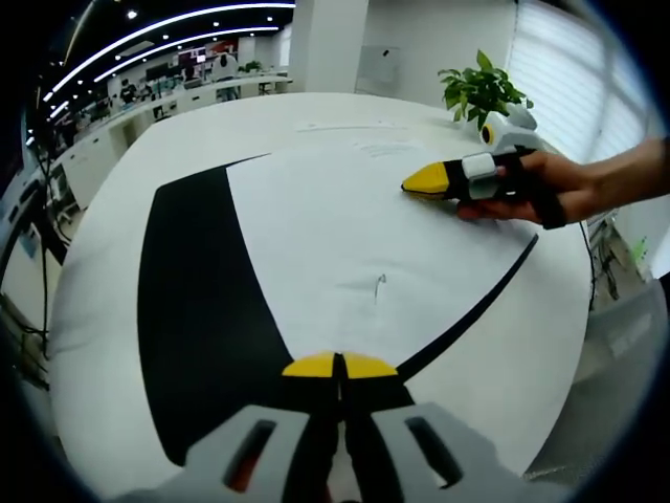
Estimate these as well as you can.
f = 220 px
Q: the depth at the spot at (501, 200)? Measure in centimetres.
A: About 18.7 centimetres.
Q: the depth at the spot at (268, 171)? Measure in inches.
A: About 10.1 inches.
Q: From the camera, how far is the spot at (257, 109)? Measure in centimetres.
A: About 52.6 centimetres.
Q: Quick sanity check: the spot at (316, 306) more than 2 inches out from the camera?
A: Yes.
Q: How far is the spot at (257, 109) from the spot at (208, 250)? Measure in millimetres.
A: About 570 millimetres.
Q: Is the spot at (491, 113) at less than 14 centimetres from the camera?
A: No.
